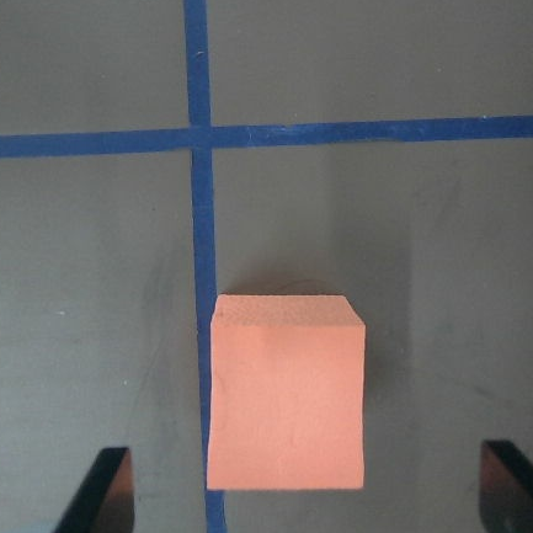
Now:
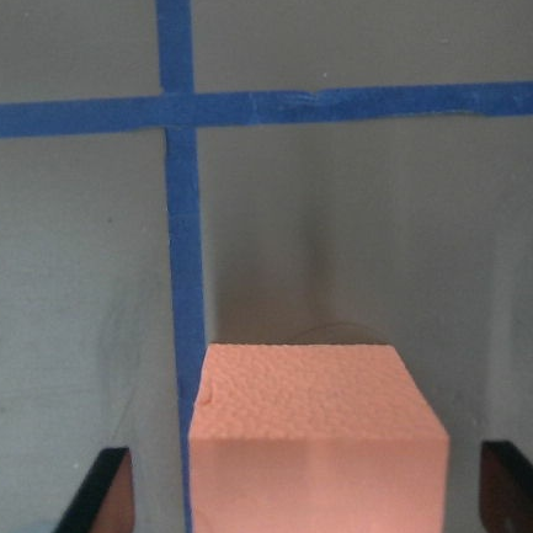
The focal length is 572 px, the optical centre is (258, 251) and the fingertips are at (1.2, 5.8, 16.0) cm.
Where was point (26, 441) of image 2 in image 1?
[92, 363]
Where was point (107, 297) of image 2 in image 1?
[150, 262]
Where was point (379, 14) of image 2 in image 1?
[330, 75]
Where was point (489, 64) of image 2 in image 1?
[402, 108]
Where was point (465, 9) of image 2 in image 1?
[386, 73]
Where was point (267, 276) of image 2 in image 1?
[259, 249]
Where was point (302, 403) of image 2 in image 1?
[279, 316]
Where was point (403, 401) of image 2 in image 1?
[343, 315]
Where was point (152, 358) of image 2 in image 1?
[180, 305]
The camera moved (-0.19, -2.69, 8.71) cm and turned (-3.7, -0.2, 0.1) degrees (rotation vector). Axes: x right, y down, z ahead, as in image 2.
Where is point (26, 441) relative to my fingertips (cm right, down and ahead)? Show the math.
In image 1: (92, 363)
Lens distortion: small
With the camera's turn undone = (92, 363) rotated by (3.7, 0.2, -0.1) degrees = (96, 325)
Parallax in y = 325 − 441 = -116 px
Pixels from centre = 325 − 251 = 74 px
Depth = (focal length × move down − pixels from centre × move ahead) / parallax = (572 × (-2.69) − 74 × 8.71) / (-116) = (-1538.68 − 644.54) / (-116) = -2183.22 / (-116) = 18.8 cm
Right of the camera = (x − centre x) × depth / focal length = (26 − 258) × 18.8 / 572 = -7.6 cm
Down from the camera = (y − centre y) × depth / focal length = (441 − 251) × 18.8 / 572 = 6.2 cm
Offset = (right, down, depth) − fingertips = (-7.6, 6.2, 18.8) − (1.2, 5.8, 16.0) = (-8.8, 0.4, 2.8) cm
Would closing now pinch that exact spot? no
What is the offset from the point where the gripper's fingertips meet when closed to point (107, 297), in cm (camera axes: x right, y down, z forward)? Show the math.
In image 1: (150, 262)
Lens distortion: small
With the camera's turn undone = (150, 262) rotated by (3.7, 0.2, -0.1) degrees = (152, 225)
Parallax in y = 225 − 297 = -72 px
Pixels from centre = 225 − 251 = -26 px
Depth = (focal length × move down − pixels from centre × move ahead) / parallax = (572 × (-2.69) − (-26) × 8.71) / (-72) = (-1538.68 − (-226.46)) / (-72) = -1312.22 / (-72) = 18.2 cm
Right of the camera = (x − centre x) × depth / focal length = (107 − 258) × 18.2 / 572 = -4.8 cm
Down from the camera = (y − centre y) × depth / focal length = (297 − 251) × 18.2 / 572 = 1.5 cm
Offset = (right, down, depth) − fingertips = (-4.8, 1.5, 18.2) − (1.2, 5.8, 16.0) = (-6.0, -4.3, 2.2) cm
Would closing now pinch that exact spot? no
